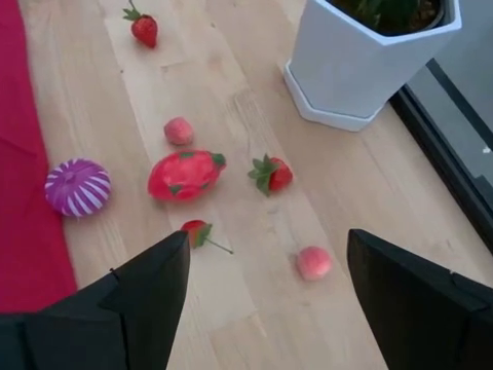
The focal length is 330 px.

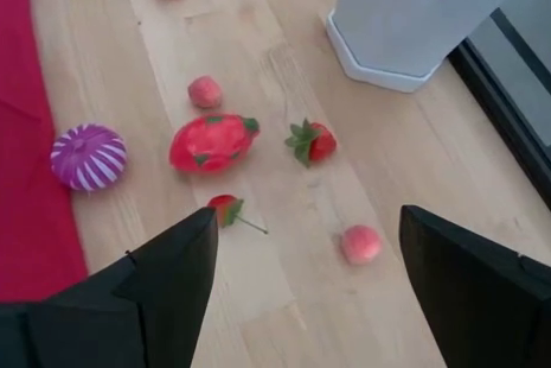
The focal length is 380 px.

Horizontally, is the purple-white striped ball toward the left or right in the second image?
left
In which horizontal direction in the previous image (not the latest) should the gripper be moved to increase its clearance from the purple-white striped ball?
right
